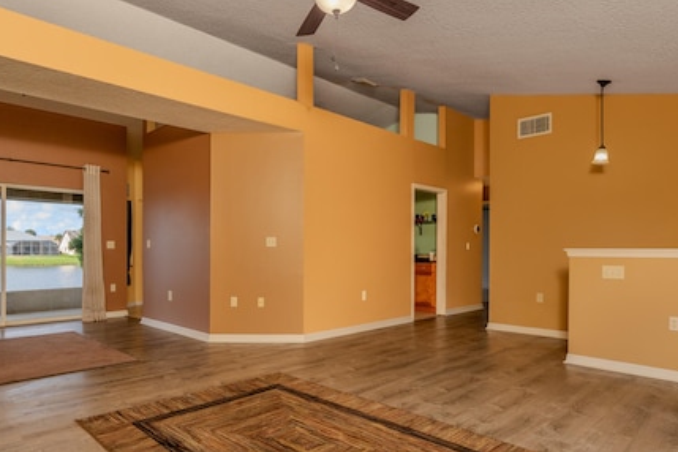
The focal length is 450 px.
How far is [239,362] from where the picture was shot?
4505mm

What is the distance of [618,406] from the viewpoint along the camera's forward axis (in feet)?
11.3

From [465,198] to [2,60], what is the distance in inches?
281

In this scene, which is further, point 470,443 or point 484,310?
point 484,310

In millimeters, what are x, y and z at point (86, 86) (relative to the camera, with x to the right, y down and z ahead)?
(-2161, -1182, 3771)

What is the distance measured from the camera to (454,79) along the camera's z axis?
6.19 meters

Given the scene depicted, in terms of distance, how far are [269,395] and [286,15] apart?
3.61 meters

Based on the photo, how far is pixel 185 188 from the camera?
5.99 m

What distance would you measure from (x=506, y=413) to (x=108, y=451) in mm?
2679

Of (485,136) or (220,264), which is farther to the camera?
(485,136)

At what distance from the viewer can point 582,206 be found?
6227mm

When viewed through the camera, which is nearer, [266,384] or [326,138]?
[266,384]

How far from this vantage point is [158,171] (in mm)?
6544

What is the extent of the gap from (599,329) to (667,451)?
2.07 metres

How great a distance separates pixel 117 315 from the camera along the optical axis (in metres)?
7.44

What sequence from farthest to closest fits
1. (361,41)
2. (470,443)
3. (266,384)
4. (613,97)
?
(613,97) > (361,41) > (266,384) > (470,443)

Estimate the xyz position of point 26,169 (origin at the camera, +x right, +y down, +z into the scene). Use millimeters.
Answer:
(-4899, -868, 6756)

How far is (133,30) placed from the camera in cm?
454

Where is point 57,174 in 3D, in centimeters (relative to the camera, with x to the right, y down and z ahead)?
(-461, -83, 710)

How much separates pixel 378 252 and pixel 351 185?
3.56 feet

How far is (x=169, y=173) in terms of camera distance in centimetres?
630

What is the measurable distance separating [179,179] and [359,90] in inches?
124

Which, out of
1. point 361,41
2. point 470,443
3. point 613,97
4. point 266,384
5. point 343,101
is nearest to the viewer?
point 470,443
